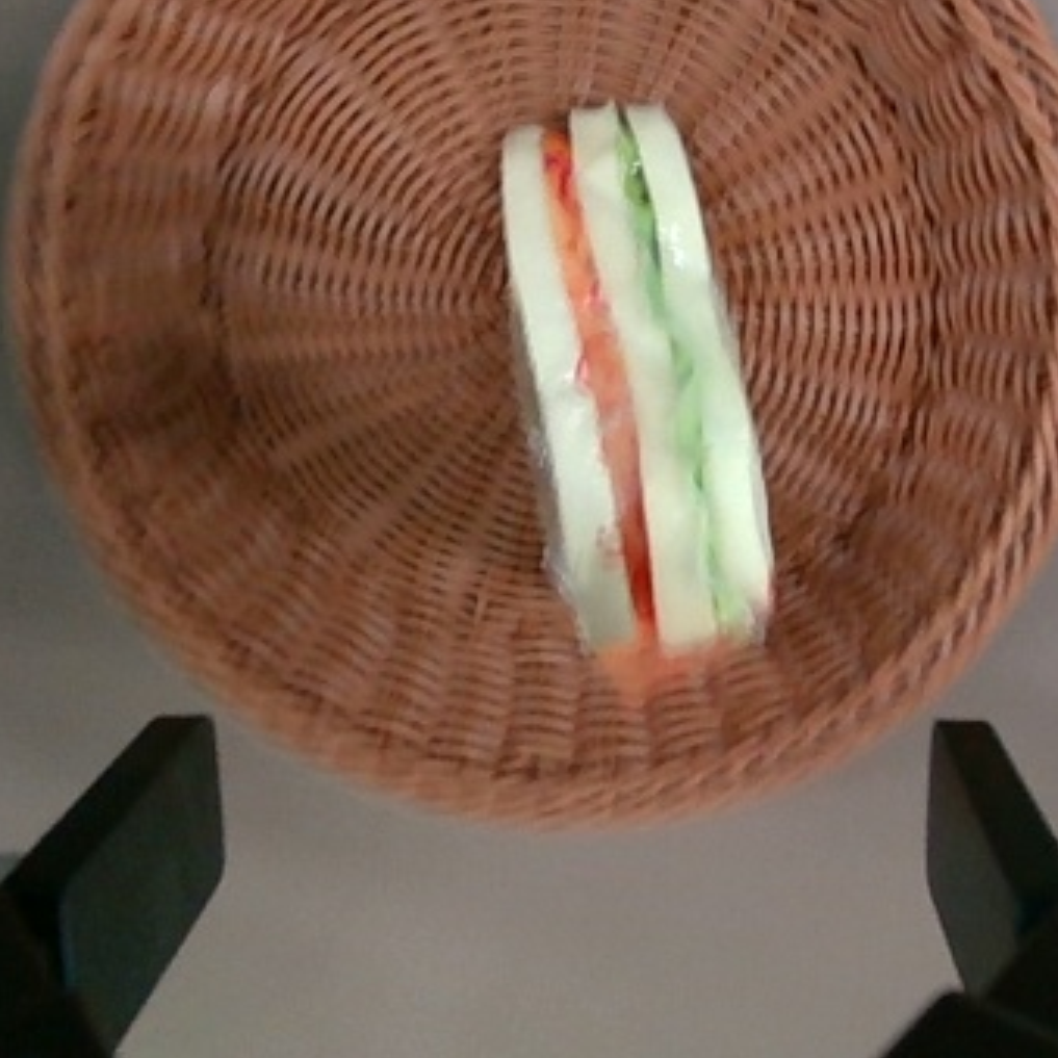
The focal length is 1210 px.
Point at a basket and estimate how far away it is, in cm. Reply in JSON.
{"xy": [260, 54], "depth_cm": 33.9}
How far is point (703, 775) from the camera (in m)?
0.341
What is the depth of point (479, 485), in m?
0.364
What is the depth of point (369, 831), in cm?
40.4
